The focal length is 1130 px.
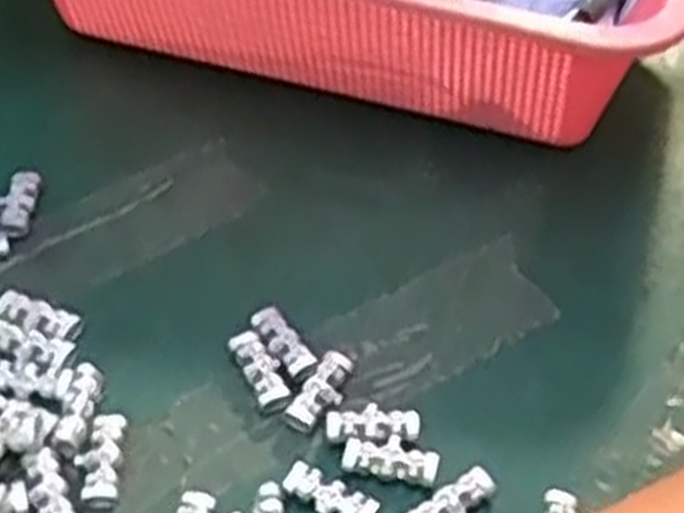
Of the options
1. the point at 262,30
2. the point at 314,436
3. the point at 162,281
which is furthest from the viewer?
the point at 262,30

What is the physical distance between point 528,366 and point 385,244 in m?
0.074

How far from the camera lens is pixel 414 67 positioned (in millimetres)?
450

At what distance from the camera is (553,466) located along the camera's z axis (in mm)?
362

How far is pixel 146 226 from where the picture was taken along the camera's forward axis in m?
0.440

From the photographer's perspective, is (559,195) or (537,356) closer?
(537,356)

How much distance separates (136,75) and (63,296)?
5.29 inches

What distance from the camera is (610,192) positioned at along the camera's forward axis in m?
0.452

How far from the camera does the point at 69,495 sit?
1.160ft

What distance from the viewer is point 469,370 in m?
0.395

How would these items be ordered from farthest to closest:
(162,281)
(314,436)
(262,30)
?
(262,30) → (162,281) → (314,436)

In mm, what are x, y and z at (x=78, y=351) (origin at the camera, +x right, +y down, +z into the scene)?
(-88, 32, 392)

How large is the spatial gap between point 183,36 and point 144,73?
0.032 meters

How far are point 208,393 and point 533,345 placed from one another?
0.115m

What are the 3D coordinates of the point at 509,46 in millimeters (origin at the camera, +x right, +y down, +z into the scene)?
(62, -77, 412)

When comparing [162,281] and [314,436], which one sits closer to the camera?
[314,436]

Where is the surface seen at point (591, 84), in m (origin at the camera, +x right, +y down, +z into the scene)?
(0.095, -0.066, 0.425)

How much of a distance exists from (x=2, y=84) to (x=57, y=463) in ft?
0.653

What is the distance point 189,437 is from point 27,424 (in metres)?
0.050

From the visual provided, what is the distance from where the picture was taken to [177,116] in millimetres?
485

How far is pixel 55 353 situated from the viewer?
390mm

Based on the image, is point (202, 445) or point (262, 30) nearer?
point (202, 445)

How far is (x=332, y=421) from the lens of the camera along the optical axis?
0.373 m
